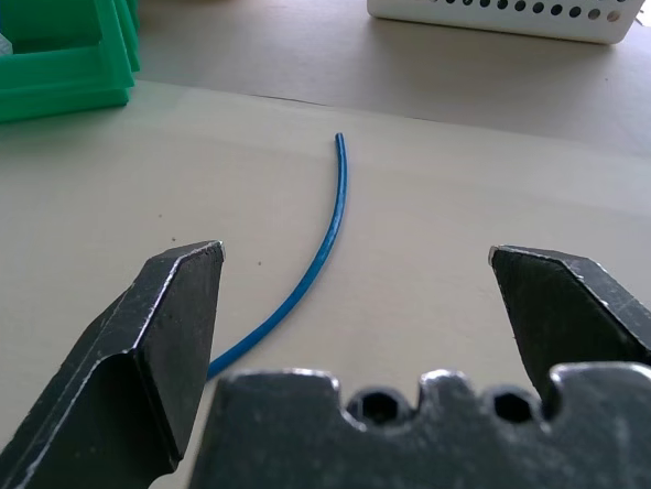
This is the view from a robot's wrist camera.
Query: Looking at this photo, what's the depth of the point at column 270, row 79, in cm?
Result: approx. 29.4cm
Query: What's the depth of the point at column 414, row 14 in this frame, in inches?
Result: approx. 13.0in
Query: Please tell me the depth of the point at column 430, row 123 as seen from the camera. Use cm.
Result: approx. 26.5cm
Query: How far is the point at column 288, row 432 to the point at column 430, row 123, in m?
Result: approx. 0.245m
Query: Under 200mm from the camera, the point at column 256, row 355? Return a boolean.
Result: true
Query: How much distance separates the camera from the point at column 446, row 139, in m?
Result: approx. 0.256m
